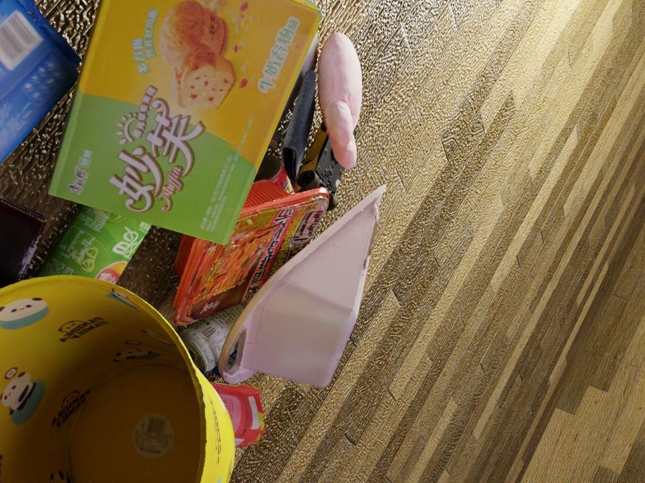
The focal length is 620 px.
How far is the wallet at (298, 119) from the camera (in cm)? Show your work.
Edges: (315, 72), (286, 172)
Real size: about 12.7 cm
Size in the image = sqrt((315 - 286)^2 + (172 - 72)^2) = 104 px
Distance = focal length * real size / size in the image = 620 * 12.7 / 104 = 75.7 cm
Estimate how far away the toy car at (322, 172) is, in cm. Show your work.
Edges: (324, 125), (297, 192)
Real size: about 9.7 cm
Size in the image = sqrt((324 - 297)^2 + (192 - 125)^2) = 72 px
Distance = focal length * real size / size in the image = 620 * 9.7 / 72 = 83.5 cm
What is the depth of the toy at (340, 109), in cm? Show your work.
Edges: (338, 32), (343, 168)
Real size: about 16.4 cm
Size in the image = sqrt((343 - 338)^2 + (168 - 32)^2) = 136 px
Distance = focal length * real size / size in the image = 620 * 16.4 / 136 = 74.8 cm
